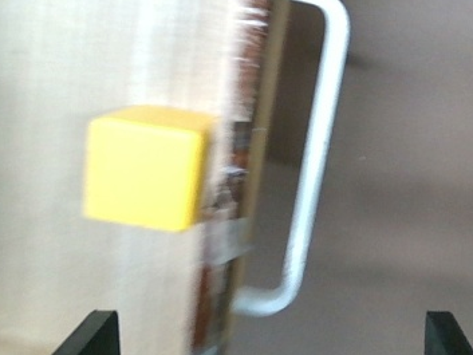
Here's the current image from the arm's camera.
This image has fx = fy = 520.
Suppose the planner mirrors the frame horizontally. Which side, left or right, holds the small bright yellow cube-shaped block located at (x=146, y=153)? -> right
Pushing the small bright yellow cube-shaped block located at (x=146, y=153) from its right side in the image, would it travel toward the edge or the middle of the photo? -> the edge
